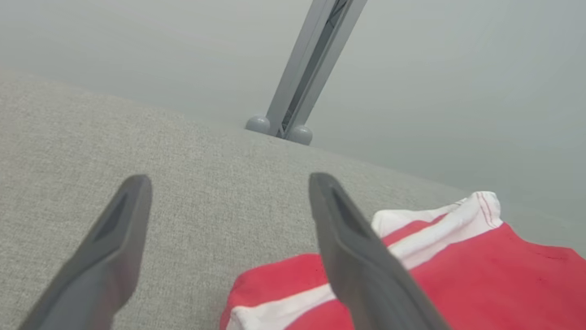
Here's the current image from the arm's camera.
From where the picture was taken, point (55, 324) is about 5.8 centimetres away.
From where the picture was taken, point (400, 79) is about 65.4 centimetres away.
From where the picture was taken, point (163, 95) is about 62.2 centimetres away.
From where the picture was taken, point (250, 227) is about 25.1 centimetres away.
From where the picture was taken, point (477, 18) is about 60.7 centimetres away.
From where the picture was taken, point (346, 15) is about 58.7 centimetres away.
